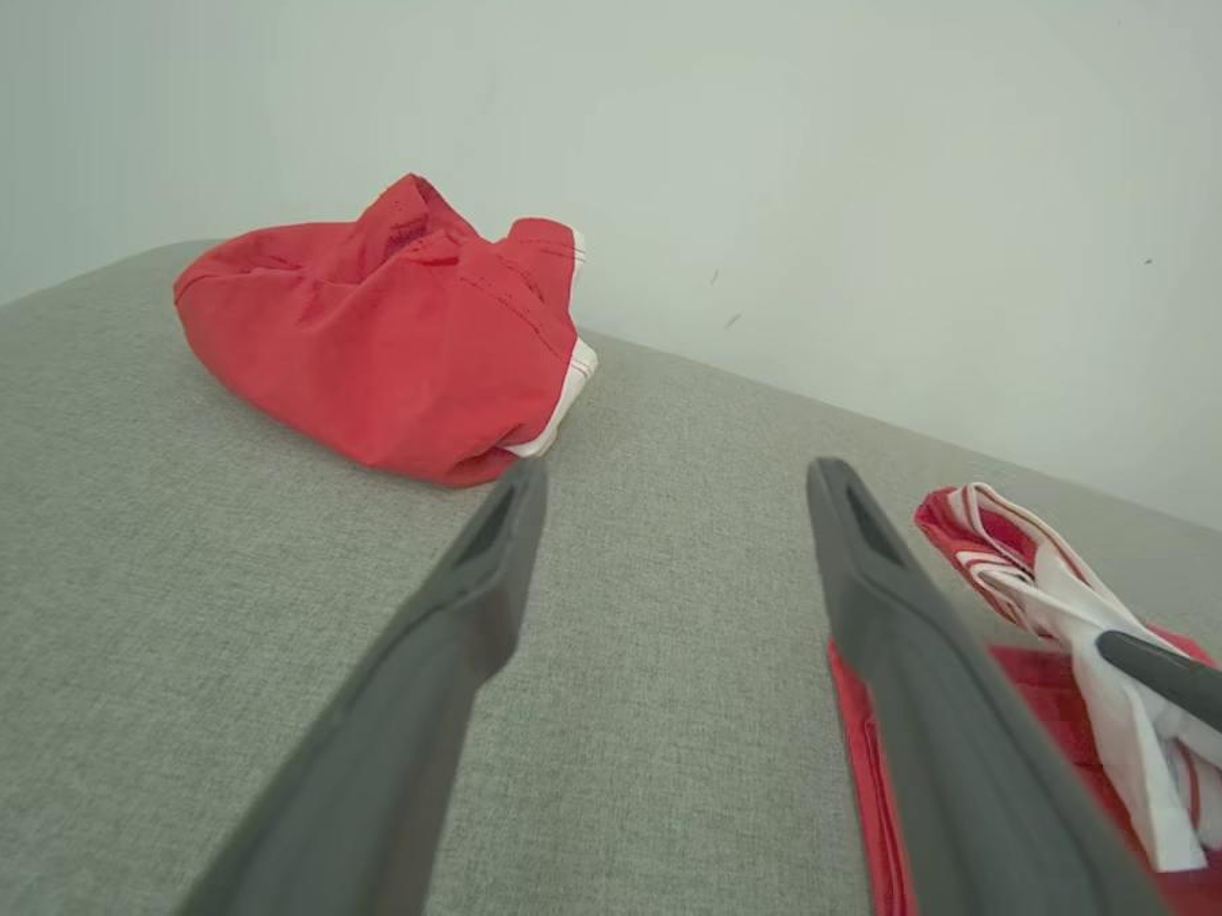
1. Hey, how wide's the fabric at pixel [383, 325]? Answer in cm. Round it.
17 cm
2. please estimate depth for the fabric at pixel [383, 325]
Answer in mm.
292 mm
